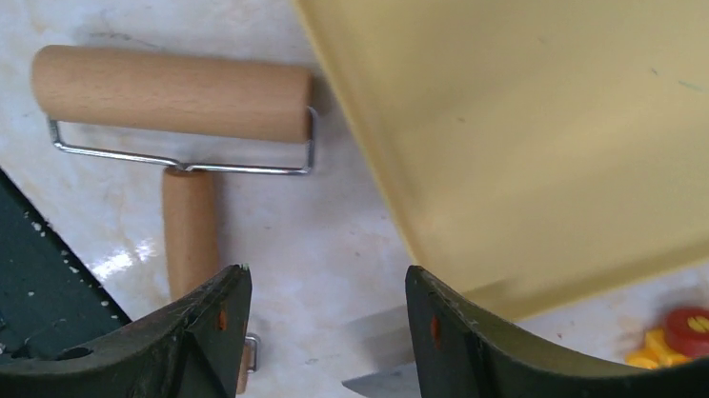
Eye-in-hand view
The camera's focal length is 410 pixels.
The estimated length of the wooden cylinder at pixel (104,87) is 10.6 cm.
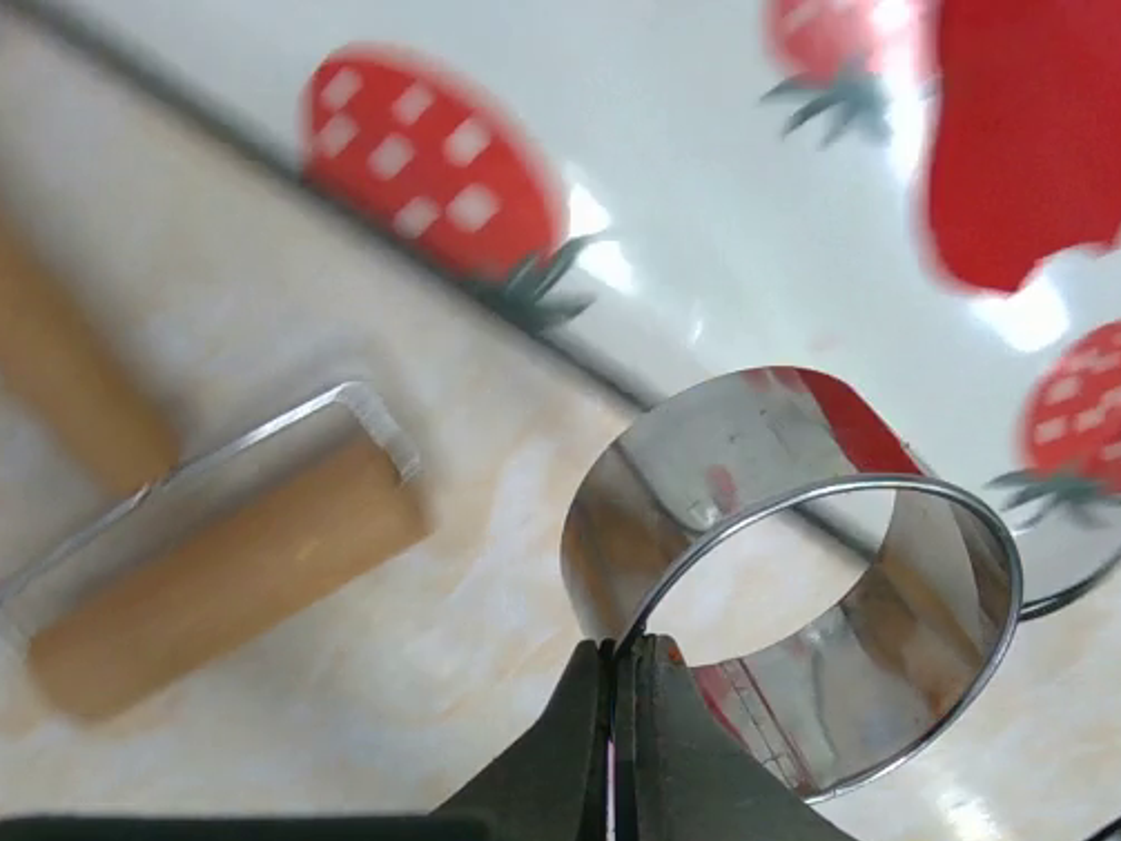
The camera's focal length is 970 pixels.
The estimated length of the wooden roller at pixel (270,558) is 10.5 cm.
